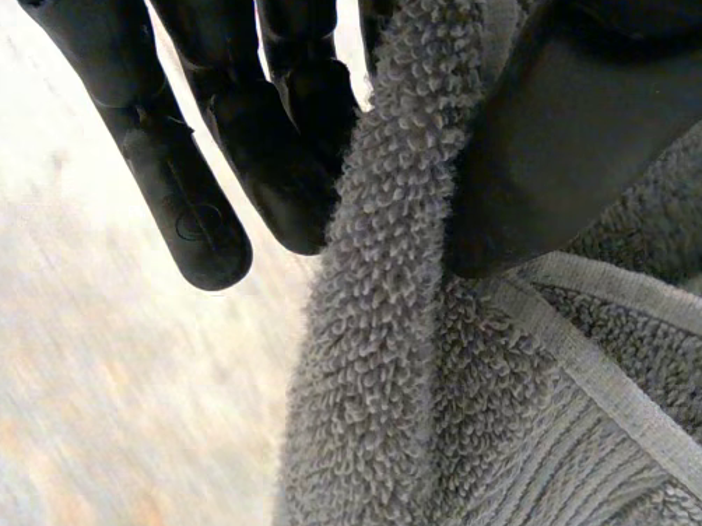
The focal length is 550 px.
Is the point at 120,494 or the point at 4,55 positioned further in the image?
the point at 4,55

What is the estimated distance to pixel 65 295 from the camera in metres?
0.543

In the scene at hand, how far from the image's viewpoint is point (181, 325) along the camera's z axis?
1.817 ft

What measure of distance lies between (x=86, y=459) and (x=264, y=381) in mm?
173

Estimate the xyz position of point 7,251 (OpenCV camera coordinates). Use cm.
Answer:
(-33.4, -1.1, 54.8)

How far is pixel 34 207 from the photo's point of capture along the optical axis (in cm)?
56.5

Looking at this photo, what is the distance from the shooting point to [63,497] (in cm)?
48.9

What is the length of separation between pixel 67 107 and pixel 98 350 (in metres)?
0.270

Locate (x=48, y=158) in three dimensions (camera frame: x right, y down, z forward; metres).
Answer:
(-0.314, -0.108, 0.584)

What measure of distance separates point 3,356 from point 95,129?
0.250 metres

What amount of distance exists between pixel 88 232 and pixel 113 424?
7.61 inches

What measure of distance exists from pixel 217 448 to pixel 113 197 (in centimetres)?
27.8

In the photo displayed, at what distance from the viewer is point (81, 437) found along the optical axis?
1.664 ft

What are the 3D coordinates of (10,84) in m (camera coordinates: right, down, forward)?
(-0.362, -0.190, 0.603)

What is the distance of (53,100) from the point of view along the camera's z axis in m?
0.606

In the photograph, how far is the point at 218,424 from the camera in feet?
1.737

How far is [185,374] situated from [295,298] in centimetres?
13.3

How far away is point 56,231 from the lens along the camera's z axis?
561 millimetres

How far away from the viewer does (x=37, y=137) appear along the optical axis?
0.589 metres

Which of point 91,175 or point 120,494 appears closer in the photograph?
point 120,494
